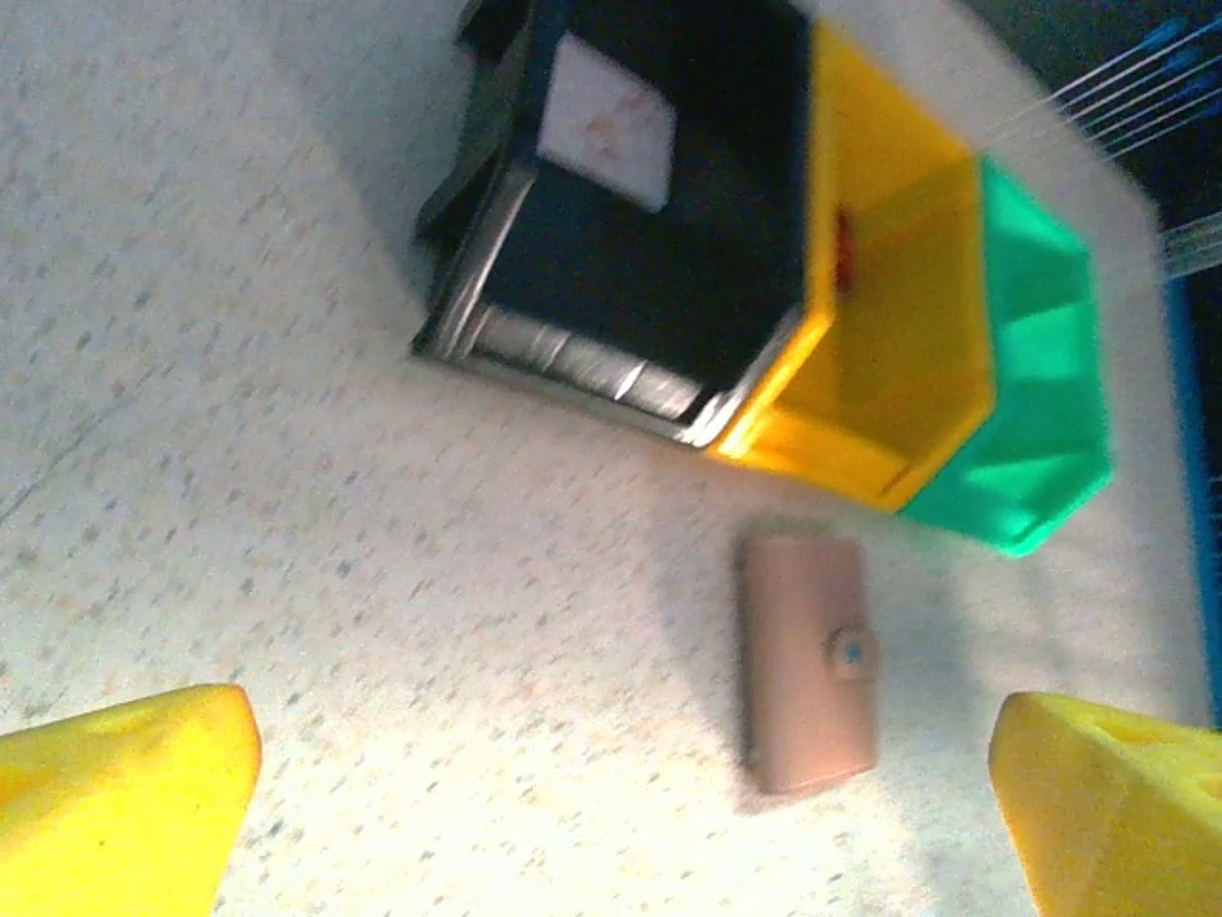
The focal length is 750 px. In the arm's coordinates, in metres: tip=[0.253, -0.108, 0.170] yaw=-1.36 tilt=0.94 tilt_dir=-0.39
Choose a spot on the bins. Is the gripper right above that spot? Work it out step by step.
Bins: pixel (894, 363)
Where the gripper would land: (292, 681)
Error right in the image ≈ 0.252 m
Error up in the image ≈ 0.145 m
Image right, in the arm's axes = (cos(yaw), sin(yaw)) = (cos(-1.36), sin(-1.36)) = (0.209, -0.978)
Image up, in the arm's axes = (-sin(yaw), cos(yaw)) = (0.978, 0.209)
Move = error right * image right + error up * image up = 0.252 * (0.209, -0.978) + 0.145 * (0.978, 0.209) = (0.194, -0.216) m
Goal = tip + move = (0.253, -0.108) + (0.194, -0.216) = (0.447, -0.324) m
Distance to move = sqrt(0.194^2 + (-0.216)^2) = 0.290 m
Lined up (within 0.02 m)? 0.290 >= 0.02, so no
